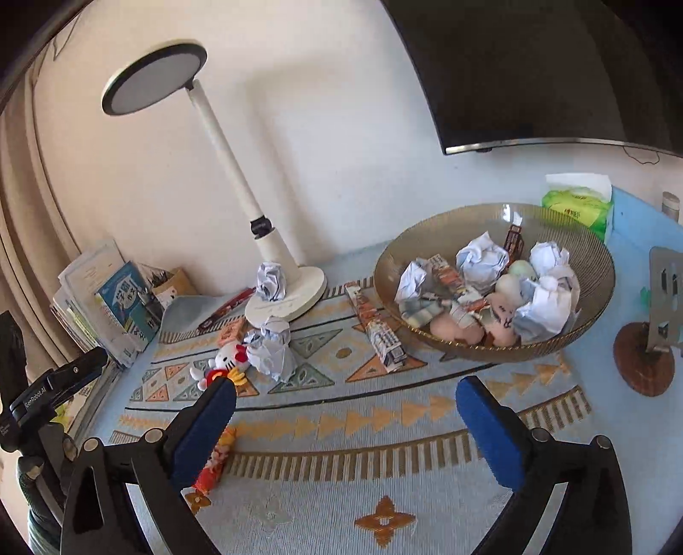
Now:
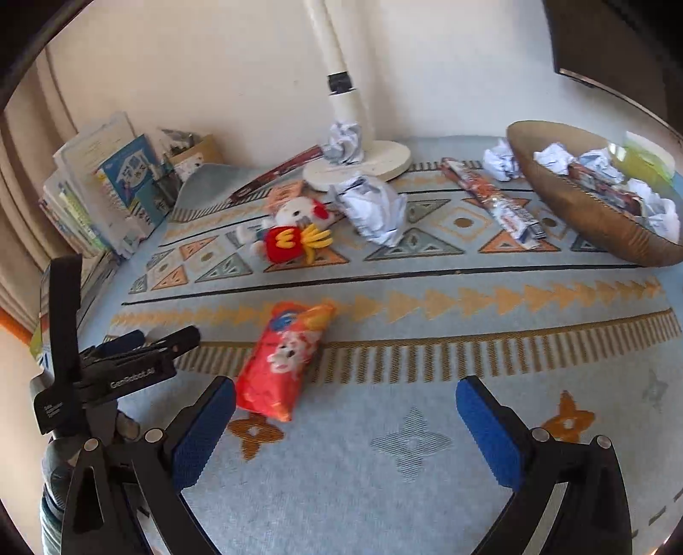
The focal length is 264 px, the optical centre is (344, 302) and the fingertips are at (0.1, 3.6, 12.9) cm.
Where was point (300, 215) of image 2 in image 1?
[227, 361]
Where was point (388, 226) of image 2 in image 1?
[275, 371]
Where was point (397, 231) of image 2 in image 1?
[282, 373]
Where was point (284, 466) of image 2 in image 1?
[209, 520]
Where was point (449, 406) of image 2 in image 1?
[294, 497]
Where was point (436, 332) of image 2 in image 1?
[296, 448]
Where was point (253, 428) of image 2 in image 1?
[197, 498]
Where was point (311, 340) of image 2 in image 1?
[222, 451]
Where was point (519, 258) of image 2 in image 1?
[379, 383]
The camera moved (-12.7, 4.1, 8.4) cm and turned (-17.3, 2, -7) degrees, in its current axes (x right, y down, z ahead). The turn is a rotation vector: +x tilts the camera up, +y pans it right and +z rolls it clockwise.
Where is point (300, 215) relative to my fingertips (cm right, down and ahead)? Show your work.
In image 1: (227, 361)
Lens distortion: too large to triangulate
Depth by eye ≈ 23.6 cm
Right of the camera ≈ -4.1 cm
Down from the camera ≈ -8.2 cm
Offset = (right, down, depth) − fingertips = (-4.1, -8.2, 23.6) − (0.1, 3.6, 12.9) = (-4.2, -11.8, 10.7) cm
Between the fingers? no
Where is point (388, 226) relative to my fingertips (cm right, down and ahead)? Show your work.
In image 1: (275, 371)
Lens distortion: small
With the camera's turn undone = (275, 371) rotated by (17.3, -2, 7) degrees = (264, 281)
Disparity in x = 264 − 388 = -124 px
Pixels from centre = 264 − 344 = -80 px
Depth = (focal length × move right − pixels from centre × move ahead) ÷ disparity = (264 × (-12.7) − (-80) × 8.4) ÷ (-124) = (-3352.8 − (-672)) ÷ (-124) = -2680.8 ÷ (-124) = 21.6 cm
Right of the camera ≈ 3.8 cm
Down from the camera ≈ -6.5 cm
Offset = (right, down, depth) − fingertips = (3.8, -6.5, 21.6) − (0.1, 3.6, 12.9) = (3.7, -10.1, 8.7) cm
Between the fingers? no
